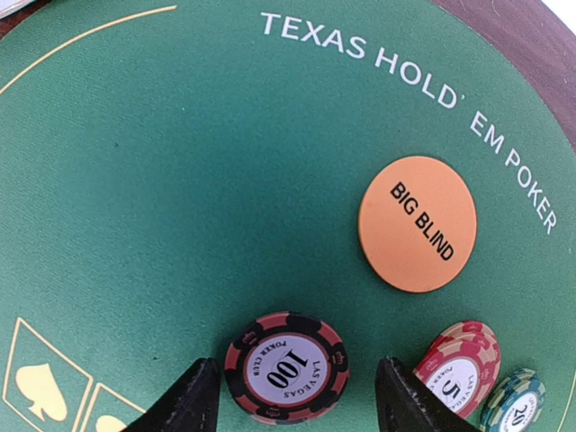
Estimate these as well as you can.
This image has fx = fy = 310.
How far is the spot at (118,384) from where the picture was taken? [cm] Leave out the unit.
9.1
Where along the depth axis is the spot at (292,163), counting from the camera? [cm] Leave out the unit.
10.1
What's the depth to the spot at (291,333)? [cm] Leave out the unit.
8.9
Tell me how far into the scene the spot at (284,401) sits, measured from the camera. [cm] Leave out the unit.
8.8
